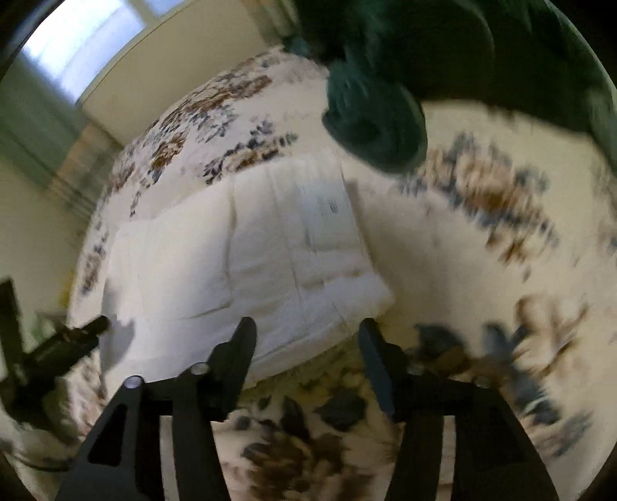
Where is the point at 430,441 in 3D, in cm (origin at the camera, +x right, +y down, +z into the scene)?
(3.3, 4.7, 4.3)

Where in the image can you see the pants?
(246, 249)

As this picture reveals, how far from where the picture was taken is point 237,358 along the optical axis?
0.277 ft

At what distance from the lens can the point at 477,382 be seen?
5.9cm

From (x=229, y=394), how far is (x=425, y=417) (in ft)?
0.205

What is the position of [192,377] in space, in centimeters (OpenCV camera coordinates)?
(-3.9, 4.0, 6.8)

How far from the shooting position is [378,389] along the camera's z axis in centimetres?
7.8

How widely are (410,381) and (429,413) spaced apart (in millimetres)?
16

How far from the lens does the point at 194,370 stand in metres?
0.071

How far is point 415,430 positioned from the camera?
0.047 metres

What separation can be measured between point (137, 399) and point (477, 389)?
0.363 feet

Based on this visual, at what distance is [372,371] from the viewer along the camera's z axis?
8.8 centimetres

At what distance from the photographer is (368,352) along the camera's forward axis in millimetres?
96

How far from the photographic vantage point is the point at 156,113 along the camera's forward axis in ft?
3.126
